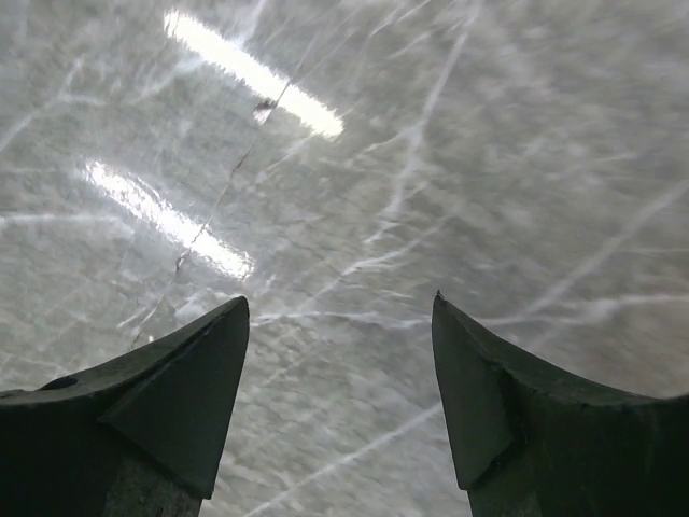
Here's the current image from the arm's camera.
Input: Which one's nearer, point (588, 396) or point (402, 415)?
Output: Point (588, 396).
Input: Which is farther out, point (89, 195) or point (446, 352)?
Output: Point (89, 195).
Input: More than 600 millimetres between the camera and point (12, 215)? Yes or no?
Output: No.
Input: dist point (89, 195) to point (446, 352)? No need to be exact. Spell it out.
Output: Two hundred forty-one millimetres.
